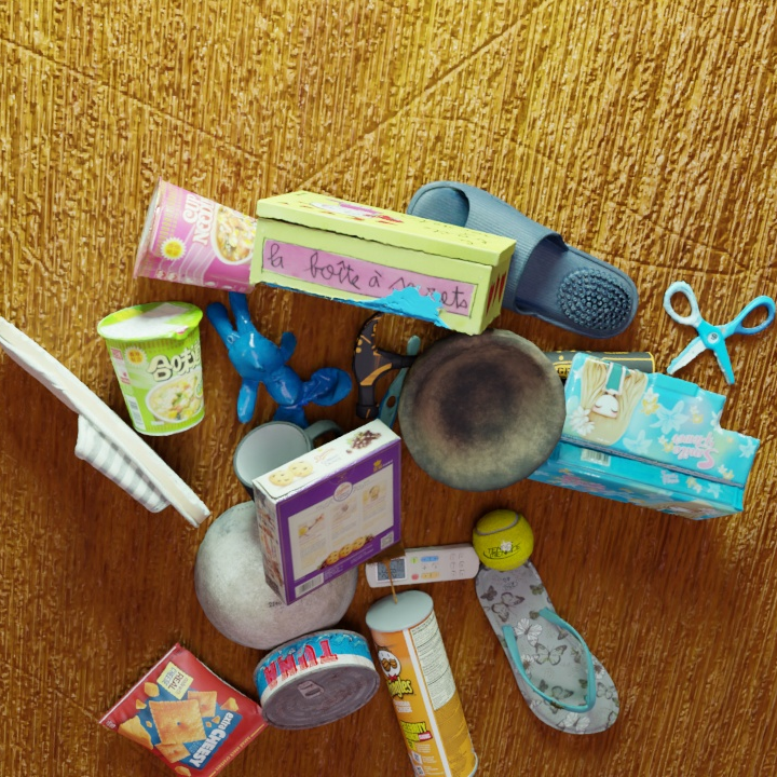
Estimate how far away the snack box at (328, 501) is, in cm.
95.9
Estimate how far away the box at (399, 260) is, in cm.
90.3
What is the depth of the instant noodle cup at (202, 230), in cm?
92.8
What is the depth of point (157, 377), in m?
0.909
